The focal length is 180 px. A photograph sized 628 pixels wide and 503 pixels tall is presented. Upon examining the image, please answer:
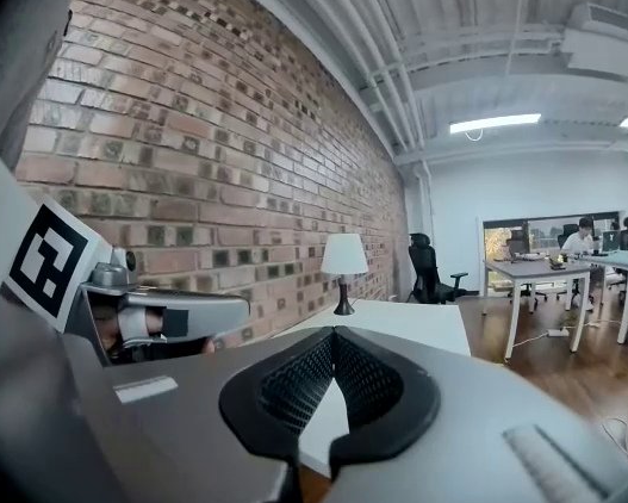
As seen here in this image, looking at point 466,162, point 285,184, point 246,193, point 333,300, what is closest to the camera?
point 246,193

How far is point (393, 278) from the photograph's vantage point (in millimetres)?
2009

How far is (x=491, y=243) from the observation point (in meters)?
2.279

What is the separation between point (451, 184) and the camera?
2.553 m

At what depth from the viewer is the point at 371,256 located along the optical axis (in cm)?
140.1

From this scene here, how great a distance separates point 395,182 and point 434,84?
1458 millimetres

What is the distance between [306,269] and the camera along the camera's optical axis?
766mm

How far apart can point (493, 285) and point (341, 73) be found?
3830mm

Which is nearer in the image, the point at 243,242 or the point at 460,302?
the point at 243,242

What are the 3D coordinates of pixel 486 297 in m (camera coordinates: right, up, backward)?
(2.317, -0.675, -1.768)

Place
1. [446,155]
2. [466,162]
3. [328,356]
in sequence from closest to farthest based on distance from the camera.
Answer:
[328,356] < [446,155] < [466,162]

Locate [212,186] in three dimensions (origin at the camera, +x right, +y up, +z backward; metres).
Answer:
(-0.286, 0.176, -0.453)

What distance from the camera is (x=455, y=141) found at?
1.970m

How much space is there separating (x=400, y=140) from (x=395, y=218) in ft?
3.777

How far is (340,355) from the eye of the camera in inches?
3.73

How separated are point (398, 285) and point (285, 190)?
2.135 m

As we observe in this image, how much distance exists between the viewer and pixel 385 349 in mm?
74

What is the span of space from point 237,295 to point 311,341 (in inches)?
19.11

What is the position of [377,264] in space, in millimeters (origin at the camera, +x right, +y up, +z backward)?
(555, -115, -1513)

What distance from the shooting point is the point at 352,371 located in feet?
0.271

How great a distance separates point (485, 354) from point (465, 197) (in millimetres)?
2623

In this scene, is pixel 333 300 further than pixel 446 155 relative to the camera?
No

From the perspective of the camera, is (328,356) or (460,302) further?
(460,302)
